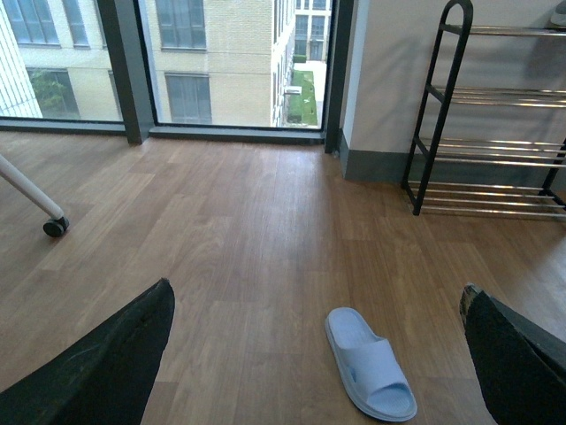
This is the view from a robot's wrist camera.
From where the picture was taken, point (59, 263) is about 85 centimeters away.
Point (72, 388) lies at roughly 6 centimeters from the camera.
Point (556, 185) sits 122 centimeters from the camera.
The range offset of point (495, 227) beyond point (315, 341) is 34 centimeters.
